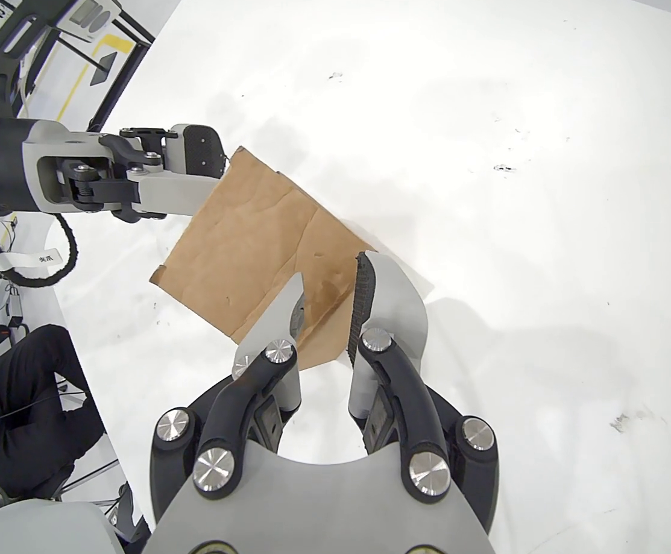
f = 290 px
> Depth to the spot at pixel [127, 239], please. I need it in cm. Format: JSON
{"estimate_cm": 36.8}
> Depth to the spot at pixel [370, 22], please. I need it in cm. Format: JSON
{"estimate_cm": 25.4}
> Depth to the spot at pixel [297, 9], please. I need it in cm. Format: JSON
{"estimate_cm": 30.0}
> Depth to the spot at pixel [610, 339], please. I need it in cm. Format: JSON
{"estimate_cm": 14.7}
